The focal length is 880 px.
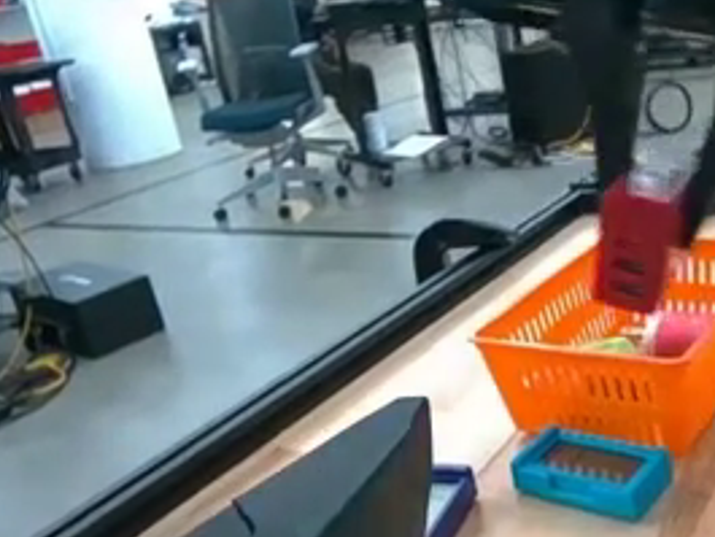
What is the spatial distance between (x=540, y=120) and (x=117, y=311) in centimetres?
239.1

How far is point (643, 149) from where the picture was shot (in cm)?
32.0

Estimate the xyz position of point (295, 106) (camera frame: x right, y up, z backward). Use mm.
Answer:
(-276, 781, -4390)

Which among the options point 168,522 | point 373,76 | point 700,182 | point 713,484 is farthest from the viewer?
point 373,76

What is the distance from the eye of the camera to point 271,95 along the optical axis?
4635 millimetres

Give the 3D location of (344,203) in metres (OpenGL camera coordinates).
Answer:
(-0.048, 0.331, -4.596)

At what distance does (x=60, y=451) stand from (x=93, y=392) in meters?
0.381

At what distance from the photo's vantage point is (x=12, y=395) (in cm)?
309.8

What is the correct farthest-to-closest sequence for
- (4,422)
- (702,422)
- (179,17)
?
(179,17), (4,422), (702,422)

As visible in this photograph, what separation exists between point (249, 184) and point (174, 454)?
4.598m

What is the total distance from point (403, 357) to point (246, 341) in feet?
8.486

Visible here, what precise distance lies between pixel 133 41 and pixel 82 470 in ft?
12.373

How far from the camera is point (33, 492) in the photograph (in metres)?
2.421

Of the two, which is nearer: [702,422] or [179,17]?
[702,422]

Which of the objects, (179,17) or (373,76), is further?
(179,17)

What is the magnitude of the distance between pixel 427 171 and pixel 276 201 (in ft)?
2.721

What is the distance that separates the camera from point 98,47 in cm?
564.2

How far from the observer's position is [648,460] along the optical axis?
0.354 meters

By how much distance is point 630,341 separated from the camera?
450 millimetres

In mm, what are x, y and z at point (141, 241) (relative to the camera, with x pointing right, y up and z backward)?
(-1037, 134, -4684)

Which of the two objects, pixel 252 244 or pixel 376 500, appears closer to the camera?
pixel 376 500

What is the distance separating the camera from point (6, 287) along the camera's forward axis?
3.659 metres

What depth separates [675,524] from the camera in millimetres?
332
